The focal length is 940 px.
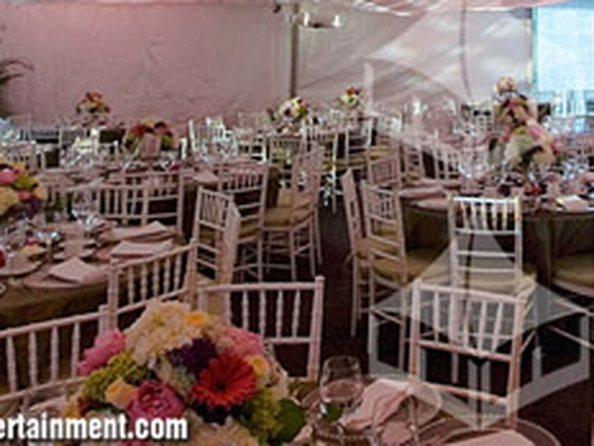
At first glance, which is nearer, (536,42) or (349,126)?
(349,126)

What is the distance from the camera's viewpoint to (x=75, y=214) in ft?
15.8

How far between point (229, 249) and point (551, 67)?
528 inches

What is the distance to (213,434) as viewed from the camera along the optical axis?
57.9 inches

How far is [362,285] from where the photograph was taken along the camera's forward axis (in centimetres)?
590

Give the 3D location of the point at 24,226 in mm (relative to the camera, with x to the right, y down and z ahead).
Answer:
(-1146, 15, 4277)

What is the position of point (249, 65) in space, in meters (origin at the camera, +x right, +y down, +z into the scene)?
(-0.61, -2.14, 13.02)

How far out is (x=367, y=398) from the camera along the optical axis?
85.8 inches

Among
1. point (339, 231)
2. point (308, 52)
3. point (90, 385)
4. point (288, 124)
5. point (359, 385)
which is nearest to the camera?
point (90, 385)

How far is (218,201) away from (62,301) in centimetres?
134

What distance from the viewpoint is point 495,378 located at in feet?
14.7

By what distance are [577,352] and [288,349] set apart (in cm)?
154

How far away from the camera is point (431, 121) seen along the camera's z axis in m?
13.5

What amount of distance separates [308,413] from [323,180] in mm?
9055

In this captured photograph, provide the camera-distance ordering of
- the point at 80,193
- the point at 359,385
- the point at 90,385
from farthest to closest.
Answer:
the point at 80,193 → the point at 359,385 → the point at 90,385

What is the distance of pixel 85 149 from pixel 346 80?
22.2 ft

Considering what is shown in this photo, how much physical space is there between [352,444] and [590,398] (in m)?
2.55

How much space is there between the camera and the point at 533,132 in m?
5.32

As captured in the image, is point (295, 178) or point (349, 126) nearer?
point (295, 178)

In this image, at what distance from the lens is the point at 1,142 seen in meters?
8.39

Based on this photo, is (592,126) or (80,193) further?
(592,126)

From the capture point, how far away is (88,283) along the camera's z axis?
3.67 metres

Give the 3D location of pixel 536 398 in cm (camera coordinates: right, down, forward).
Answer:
(110, 81, 421)
